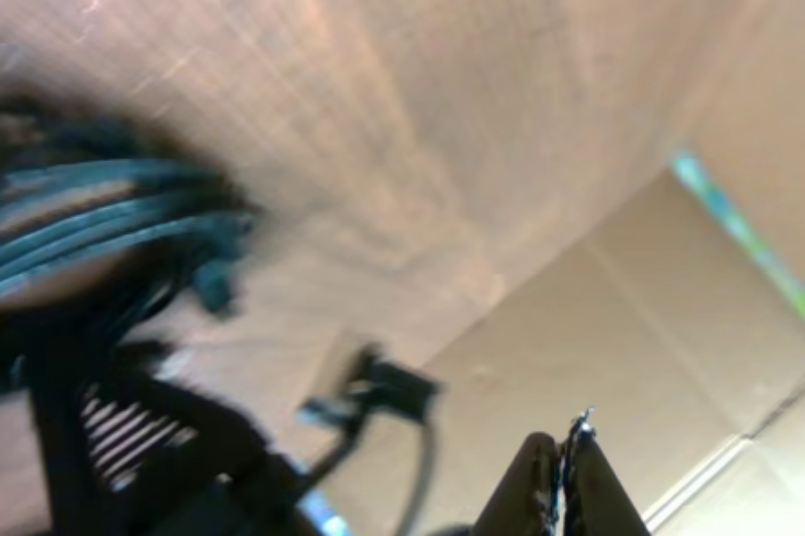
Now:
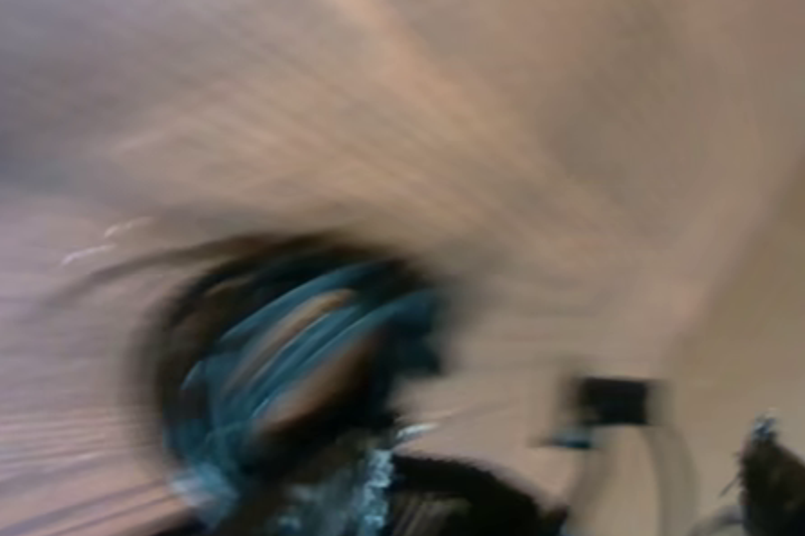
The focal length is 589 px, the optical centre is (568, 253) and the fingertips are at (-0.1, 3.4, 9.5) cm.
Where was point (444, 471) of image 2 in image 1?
[188, 400]
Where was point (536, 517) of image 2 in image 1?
[266, 470]
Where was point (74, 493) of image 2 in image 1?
out of view
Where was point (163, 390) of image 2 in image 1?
out of view
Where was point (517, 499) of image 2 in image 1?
[252, 444]
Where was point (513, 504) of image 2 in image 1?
[247, 449]
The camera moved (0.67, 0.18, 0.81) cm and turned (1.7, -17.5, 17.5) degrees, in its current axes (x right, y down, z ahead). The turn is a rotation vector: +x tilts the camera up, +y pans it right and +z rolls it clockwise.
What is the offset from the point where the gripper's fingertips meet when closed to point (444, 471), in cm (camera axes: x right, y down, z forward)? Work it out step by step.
Same point in image 1: (188, 400)
Lens distortion: small, but the point shifts too little to triangulate reliably
Depth ≈ 23.0 cm
Right of the camera = (x - centre x) · depth / focal length = (444 - 568) · 23.0 / 589 = -4.8 cm
Down from the camera = (y - centre y) · depth / focal length = (471 - 253) · 23.0 / 589 = 8.5 cm
From the fingertips = (right, down, depth) - fingertips = (-4.8, 8.5, 23.0) - (-0.1, 3.4, 9.5) = (-4.7, 5.1, 13.5) cm
If I closed now, would that point be between the fingertips? no
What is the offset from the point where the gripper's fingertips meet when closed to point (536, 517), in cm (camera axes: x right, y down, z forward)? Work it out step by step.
Same point in image 1: (266, 470)
Lens distortion: too large to triangulate
Depth ≈ 22.2 cm
Right of the camera = (x - centre x) · depth / focal length = (536 - 568) · 22.2 / 589 = -1.2 cm
Down from the camera = (y - centre y) · depth / focal length = (517 - 253) · 22.2 / 589 = 10.0 cm
From the fingertips = (right, down, depth) - fingertips = (-1.2, 10.0, 22.2) - (-0.1, 3.4, 9.5) = (-1.1, 6.6, 12.7) cm
If I closed now, would that point be between the fingertips? no
